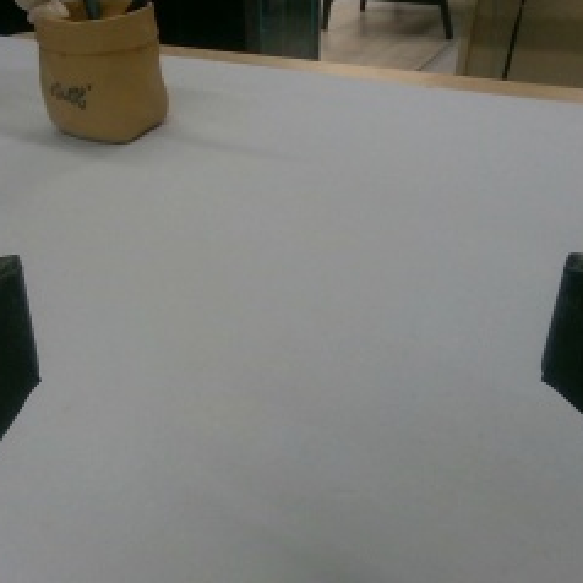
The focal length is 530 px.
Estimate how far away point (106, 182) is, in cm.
31.6
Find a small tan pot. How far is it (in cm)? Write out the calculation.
Location: (106, 99)
Edge pixels: (40, 76), (157, 65)
Size in pixels = √((157 - 40)² + (76 - 65)²) = 118 px
True size ≈ 7.8 cm
Depth = focal length · true size / size in pixels = 530 · 7.8 / 118 = 35.0 cm
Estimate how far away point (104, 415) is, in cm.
18.0
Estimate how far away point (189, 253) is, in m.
0.253
